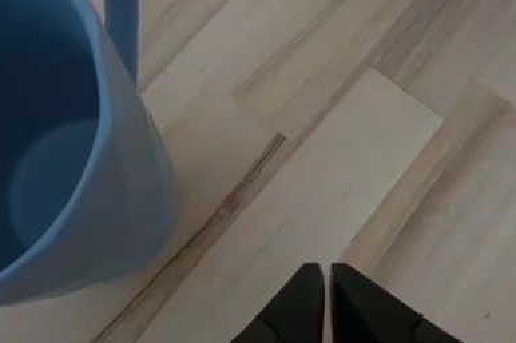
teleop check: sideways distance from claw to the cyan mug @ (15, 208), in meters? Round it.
0.12 meters left
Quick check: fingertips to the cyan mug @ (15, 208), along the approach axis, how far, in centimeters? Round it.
Roughly 7 centimeters
